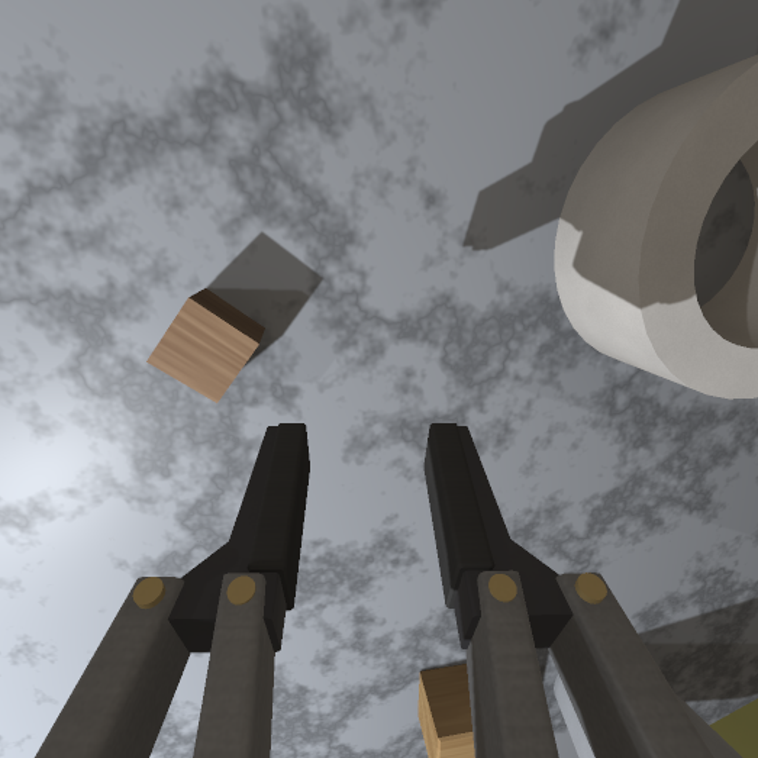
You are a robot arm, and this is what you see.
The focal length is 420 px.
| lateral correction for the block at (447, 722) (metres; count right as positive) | 0.042 |
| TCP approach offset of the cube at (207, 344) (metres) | 0.046 |
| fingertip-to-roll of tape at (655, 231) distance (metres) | 0.113 |
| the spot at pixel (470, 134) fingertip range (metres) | 0.127 |
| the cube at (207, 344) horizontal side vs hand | left |
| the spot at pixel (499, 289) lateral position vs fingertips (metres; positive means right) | 0.058 |
